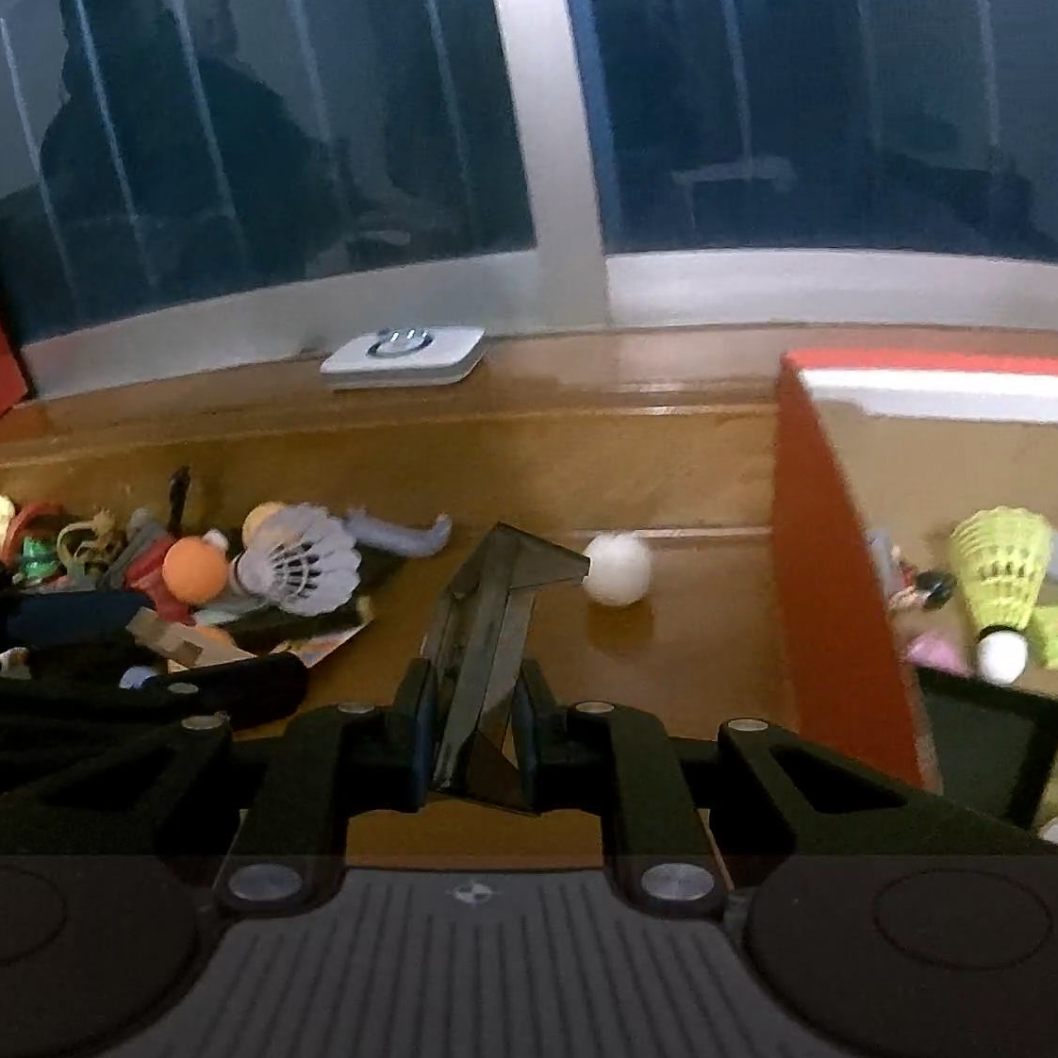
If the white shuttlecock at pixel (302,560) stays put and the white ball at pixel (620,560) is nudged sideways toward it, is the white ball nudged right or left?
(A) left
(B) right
(A)

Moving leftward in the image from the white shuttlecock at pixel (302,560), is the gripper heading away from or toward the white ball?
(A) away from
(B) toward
(A)

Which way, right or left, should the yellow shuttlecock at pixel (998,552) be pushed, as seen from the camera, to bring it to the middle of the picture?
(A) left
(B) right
(A)

